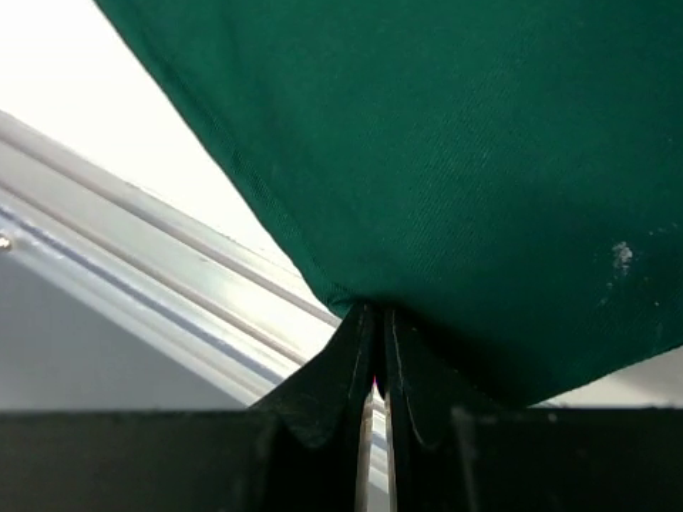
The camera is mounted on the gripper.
The spot at pixel (x=178, y=37) is how far from the camera? [cm]
Maybe 16.2 cm.

From where the camera is, is the spot at pixel (x=504, y=393) the more distant one compared to the spot at pixel (x=73, y=288)?
no

How far do you reckon the spot at pixel (x=648, y=326) is from the spot at pixel (x=93, y=334)? [cm]
26.8 cm

